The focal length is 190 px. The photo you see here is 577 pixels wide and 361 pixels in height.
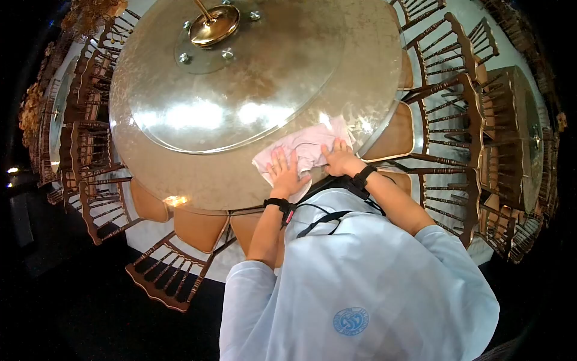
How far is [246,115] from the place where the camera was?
0.583 metres

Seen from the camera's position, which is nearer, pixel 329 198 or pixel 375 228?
pixel 375 228

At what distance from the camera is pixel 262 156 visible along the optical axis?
22.91 inches

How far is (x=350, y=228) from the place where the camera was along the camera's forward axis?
34.3cm

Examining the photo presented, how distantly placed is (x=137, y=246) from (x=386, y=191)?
1896 millimetres

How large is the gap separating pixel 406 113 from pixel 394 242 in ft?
2.858

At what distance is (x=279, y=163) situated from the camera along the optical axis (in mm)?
584

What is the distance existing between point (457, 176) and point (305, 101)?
187.6 centimetres

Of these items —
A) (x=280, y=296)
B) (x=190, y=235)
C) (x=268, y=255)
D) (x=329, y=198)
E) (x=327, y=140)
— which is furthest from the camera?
(x=190, y=235)

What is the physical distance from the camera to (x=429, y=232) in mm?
250

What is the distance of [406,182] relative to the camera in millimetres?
892

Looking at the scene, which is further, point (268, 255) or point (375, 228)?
point (268, 255)

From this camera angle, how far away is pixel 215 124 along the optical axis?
0.587 metres

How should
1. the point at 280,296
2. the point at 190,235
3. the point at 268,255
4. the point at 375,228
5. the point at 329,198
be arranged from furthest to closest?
the point at 190,235, the point at 329,198, the point at 268,255, the point at 375,228, the point at 280,296

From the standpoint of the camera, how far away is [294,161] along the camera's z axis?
57.7 cm

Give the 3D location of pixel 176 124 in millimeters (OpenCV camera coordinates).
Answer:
(-424, -180, 579)

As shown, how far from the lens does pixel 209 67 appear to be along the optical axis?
57.0 centimetres

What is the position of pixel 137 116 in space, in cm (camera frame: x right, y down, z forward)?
(-65.3, -24.0, 55.9)

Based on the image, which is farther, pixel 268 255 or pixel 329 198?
pixel 329 198

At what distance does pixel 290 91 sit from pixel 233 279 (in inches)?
21.97

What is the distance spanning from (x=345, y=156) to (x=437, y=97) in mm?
1621

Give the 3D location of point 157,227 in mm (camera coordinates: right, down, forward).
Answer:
(-1202, 489, 1302)

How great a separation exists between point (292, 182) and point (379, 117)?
0.372m
